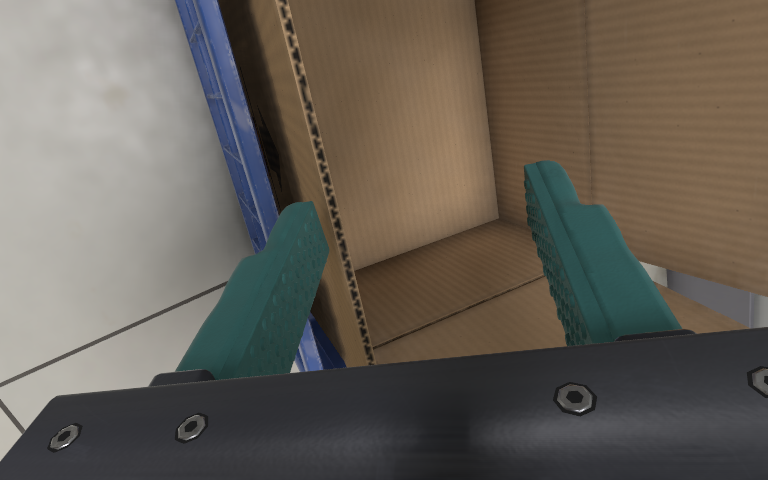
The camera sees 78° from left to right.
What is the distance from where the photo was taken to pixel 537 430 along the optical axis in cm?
5.4

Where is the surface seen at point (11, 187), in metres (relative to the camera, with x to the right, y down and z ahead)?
(-0.288, -0.041, 0.370)

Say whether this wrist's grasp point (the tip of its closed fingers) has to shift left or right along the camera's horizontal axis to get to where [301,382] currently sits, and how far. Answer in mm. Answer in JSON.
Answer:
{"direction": "left", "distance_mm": 23}

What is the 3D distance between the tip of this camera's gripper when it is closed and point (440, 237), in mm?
376

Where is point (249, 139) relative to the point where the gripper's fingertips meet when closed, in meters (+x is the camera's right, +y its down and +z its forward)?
(-0.087, -0.047, 0.118)

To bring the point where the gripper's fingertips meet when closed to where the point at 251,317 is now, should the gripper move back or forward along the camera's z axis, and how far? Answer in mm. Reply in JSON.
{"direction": "back", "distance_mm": 45}

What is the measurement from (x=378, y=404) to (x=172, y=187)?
405 mm

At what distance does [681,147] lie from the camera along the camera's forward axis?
329mm

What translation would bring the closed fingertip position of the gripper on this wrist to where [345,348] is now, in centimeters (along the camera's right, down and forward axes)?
(-3.4, 7.5, 13.4)

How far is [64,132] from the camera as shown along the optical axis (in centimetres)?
37.4

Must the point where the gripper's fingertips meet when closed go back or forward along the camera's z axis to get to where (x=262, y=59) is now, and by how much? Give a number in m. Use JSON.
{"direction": "forward", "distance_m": 0.116}

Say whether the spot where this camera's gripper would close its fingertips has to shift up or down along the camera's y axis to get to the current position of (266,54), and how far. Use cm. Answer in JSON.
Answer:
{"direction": "up", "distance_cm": 8.0}

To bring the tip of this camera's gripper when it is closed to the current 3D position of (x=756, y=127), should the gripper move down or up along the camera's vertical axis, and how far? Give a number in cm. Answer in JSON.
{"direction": "up", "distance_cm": 5.8}

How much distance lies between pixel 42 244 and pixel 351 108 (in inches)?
11.16

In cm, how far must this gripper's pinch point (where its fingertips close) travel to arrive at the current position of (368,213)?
33.0

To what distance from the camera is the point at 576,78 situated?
1.259 feet

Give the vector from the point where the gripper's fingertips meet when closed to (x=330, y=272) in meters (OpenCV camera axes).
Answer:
(-0.037, 0.025, 0.076)

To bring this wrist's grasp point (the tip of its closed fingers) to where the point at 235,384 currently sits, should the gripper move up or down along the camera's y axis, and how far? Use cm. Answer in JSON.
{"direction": "down", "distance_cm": 3.1}

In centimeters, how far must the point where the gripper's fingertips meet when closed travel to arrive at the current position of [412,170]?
34.2

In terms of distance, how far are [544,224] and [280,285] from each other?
66 mm
